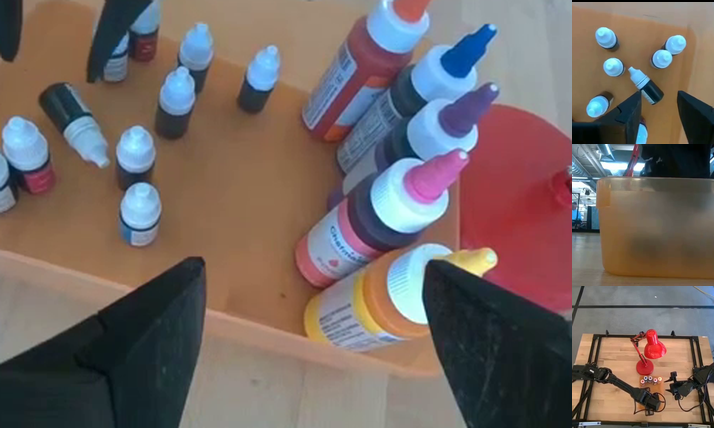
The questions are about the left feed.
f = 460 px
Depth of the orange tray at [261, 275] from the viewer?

About 24.6 cm

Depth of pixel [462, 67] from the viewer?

About 21.0 cm

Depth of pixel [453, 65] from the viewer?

About 21.1 cm

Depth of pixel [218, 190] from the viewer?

About 25.7 cm

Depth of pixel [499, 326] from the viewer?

About 7.7 cm

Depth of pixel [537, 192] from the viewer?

About 30.5 cm

